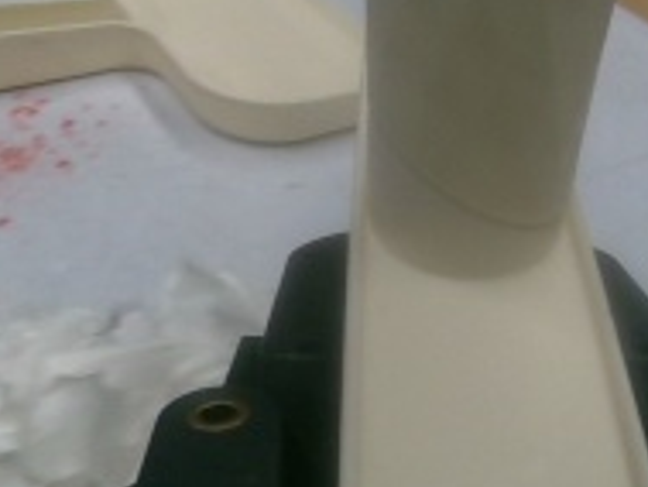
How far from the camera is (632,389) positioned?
78mm

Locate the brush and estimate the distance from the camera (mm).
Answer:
(485, 293), 86 mm

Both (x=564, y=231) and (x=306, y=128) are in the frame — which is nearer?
(x=564, y=231)

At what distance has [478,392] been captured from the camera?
76mm

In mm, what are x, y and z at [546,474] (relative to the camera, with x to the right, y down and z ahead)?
(21, 22, 69)

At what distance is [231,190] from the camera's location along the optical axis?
256mm

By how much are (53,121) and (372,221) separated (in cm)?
21.1

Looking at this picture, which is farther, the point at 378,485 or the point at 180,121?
the point at 180,121

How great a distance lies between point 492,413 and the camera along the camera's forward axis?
7.4 cm

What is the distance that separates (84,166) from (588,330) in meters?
0.210

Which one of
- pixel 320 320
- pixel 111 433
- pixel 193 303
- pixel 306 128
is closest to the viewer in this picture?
pixel 320 320

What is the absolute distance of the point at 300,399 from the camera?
0.264 ft

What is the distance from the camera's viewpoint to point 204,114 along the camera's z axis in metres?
0.276

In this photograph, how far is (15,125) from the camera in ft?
0.890

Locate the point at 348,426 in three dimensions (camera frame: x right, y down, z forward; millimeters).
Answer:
(3, 18, 74)

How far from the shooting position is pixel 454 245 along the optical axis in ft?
0.290

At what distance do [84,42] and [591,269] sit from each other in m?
0.247

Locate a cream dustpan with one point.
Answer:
(180,22)

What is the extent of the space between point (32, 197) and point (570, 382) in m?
0.206
